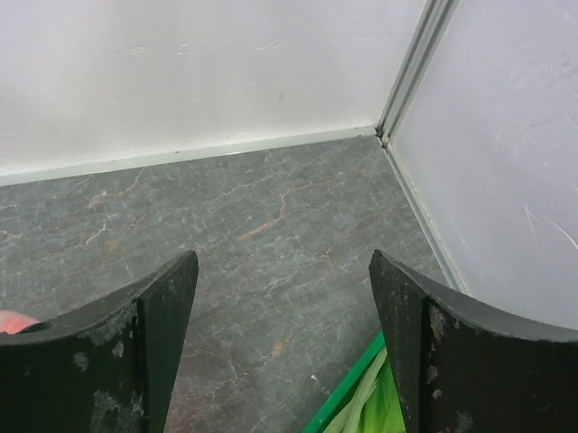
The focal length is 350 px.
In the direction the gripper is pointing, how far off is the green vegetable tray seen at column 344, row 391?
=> 1.3 centimetres.
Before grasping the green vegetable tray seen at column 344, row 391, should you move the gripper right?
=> Yes.
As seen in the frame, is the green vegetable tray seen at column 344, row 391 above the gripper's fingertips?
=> No.
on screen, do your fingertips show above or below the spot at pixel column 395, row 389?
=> Above.
